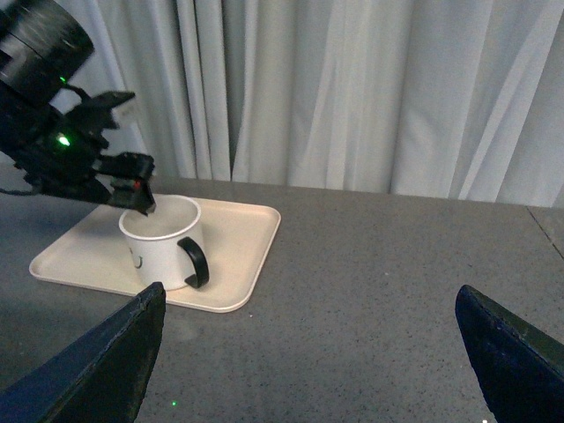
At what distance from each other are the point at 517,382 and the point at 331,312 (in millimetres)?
334

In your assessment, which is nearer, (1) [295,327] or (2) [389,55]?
(1) [295,327]

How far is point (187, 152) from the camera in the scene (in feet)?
2.185

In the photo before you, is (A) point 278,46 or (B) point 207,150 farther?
(B) point 207,150

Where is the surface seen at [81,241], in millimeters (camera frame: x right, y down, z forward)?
(-300, 38, 521)

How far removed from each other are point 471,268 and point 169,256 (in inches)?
15.14

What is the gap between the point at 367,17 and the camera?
0.481 metres

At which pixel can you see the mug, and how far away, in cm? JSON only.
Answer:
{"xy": [158, 242], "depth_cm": 38.2}

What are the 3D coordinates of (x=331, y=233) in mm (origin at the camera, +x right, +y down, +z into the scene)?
(75, 28, 535)

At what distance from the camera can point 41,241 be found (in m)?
0.525

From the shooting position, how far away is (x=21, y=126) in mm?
294

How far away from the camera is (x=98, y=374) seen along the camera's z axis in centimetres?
6.9

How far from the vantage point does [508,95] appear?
0.478 meters

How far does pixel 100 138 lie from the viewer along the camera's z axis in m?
0.344

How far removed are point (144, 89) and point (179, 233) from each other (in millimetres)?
379

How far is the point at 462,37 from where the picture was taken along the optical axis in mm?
448

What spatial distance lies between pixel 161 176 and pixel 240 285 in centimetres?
37.5

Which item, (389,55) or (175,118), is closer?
(389,55)
